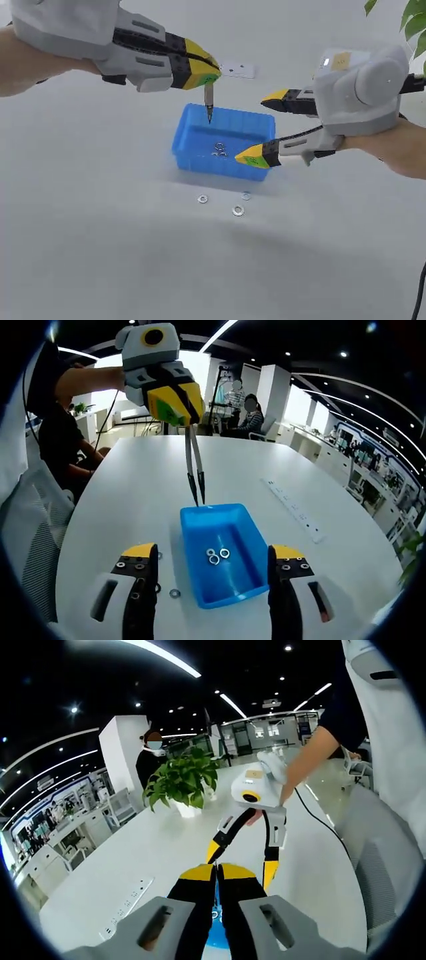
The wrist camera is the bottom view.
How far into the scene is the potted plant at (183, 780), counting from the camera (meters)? It's about 0.551 m away.
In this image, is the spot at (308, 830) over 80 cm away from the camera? no
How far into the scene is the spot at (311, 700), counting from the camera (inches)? Its depth is about 144.1 in.
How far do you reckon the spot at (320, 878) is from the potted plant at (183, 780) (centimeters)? ~56.3 cm
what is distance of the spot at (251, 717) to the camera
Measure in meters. 4.927 m, roughly.
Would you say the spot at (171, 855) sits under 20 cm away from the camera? no
